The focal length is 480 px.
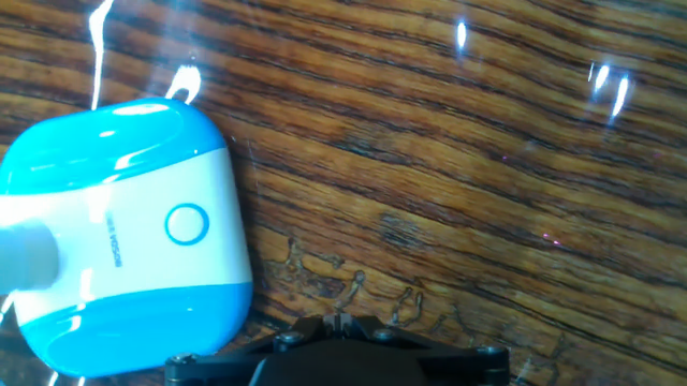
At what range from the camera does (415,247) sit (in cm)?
32.0

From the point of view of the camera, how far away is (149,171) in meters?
0.305

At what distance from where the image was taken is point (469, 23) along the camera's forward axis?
32.0cm

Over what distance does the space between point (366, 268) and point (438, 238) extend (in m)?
0.052

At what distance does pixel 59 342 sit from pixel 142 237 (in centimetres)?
8.8

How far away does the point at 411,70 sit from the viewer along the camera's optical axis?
323 mm

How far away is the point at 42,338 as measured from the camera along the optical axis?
310mm

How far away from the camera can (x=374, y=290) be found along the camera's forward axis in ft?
1.055

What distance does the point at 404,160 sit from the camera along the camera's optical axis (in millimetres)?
322

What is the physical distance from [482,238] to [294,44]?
182mm

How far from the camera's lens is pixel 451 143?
319mm

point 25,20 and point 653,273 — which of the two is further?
point 25,20

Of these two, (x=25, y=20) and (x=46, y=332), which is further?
(x=25, y=20)

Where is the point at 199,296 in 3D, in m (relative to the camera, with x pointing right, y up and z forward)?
(-0.093, -0.068, 0.305)

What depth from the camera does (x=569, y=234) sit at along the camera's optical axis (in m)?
0.314

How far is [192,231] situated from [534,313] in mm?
224

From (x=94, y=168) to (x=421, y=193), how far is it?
20.9cm

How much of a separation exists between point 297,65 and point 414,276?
0.533 feet

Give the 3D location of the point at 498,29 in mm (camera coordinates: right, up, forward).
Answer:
(99, 104, 318)

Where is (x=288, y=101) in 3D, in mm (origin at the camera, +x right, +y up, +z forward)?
(-40, 60, 332)

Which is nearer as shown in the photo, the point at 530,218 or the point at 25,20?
the point at 530,218
